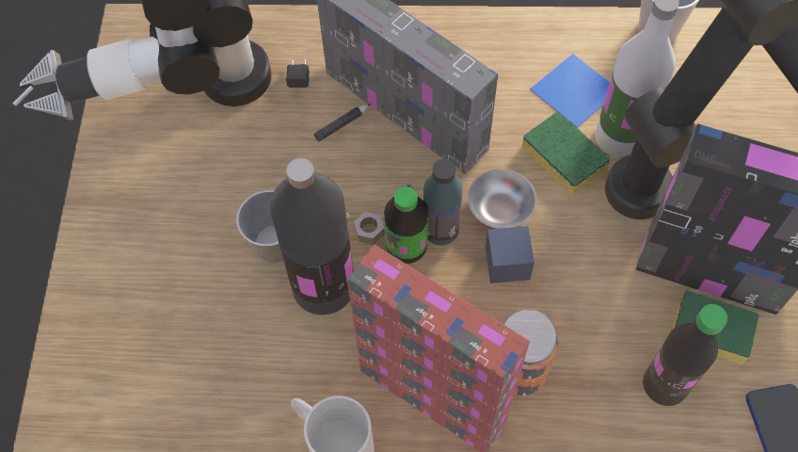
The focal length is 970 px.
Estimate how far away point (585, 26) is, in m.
1.553
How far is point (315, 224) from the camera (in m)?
1.114
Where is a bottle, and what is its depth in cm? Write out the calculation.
Location: (443, 202)
Edge pixels: (424, 202), (461, 202)
Apparent size = 461 - 424 = 37 px
True size: about 4.8 cm
Depth = focal length * true size / apparent size = 970 * 4.8 / 37 = 125.8 cm
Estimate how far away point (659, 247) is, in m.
1.277
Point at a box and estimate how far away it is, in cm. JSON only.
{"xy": [434, 348], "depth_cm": 103.1}
